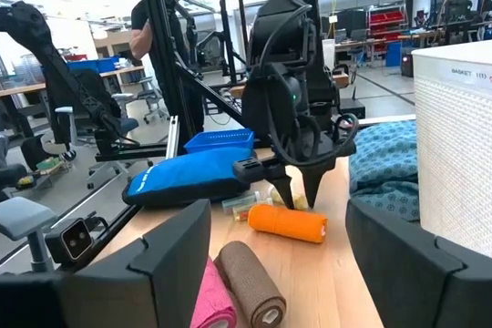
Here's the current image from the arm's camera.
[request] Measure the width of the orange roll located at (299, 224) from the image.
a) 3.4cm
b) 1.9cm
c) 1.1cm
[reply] a
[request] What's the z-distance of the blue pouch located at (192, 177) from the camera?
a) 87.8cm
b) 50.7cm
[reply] b
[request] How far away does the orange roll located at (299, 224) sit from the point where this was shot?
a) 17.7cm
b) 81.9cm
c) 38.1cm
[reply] c
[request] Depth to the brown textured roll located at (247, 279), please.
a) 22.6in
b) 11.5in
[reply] b
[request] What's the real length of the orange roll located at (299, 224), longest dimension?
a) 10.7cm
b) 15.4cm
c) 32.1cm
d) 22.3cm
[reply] a
